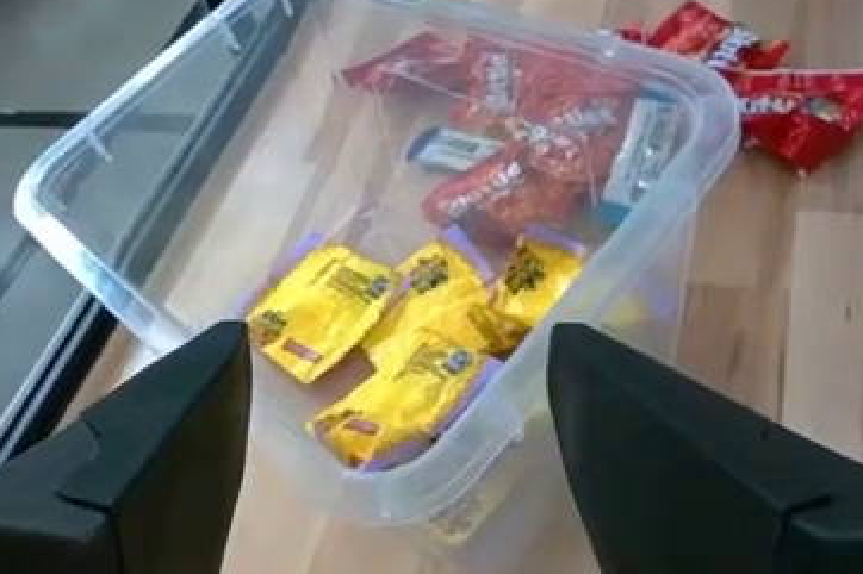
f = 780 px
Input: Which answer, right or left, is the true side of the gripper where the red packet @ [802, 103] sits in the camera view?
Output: Right
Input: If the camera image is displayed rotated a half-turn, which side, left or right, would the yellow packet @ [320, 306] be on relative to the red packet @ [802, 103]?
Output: Right
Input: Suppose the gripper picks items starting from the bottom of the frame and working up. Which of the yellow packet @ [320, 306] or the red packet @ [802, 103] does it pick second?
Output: The red packet
